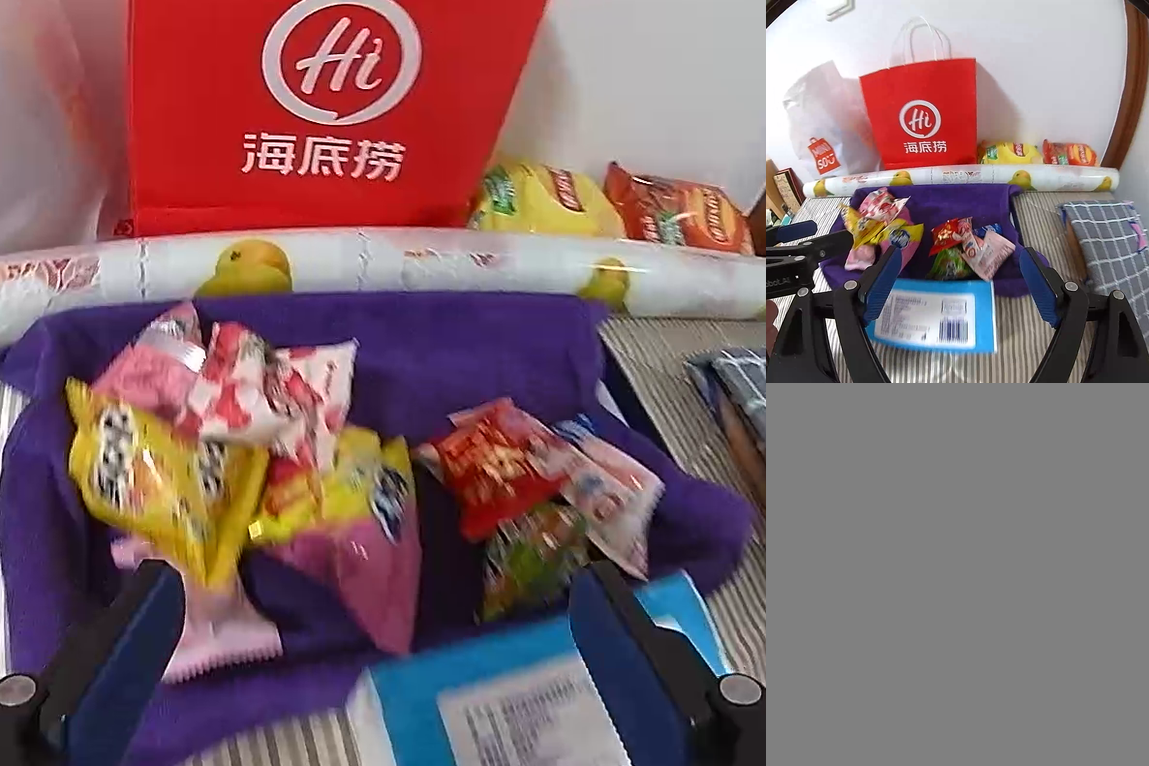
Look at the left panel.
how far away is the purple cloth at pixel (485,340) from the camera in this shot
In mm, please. 371 millimeters
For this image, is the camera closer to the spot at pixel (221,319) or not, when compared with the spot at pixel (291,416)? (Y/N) N
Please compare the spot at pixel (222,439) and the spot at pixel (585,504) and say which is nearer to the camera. the spot at pixel (222,439)
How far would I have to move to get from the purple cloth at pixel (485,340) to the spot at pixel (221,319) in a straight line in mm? 162 millimeters
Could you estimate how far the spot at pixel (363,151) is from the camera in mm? 338 millimeters
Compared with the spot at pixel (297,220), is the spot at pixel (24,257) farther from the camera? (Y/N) N
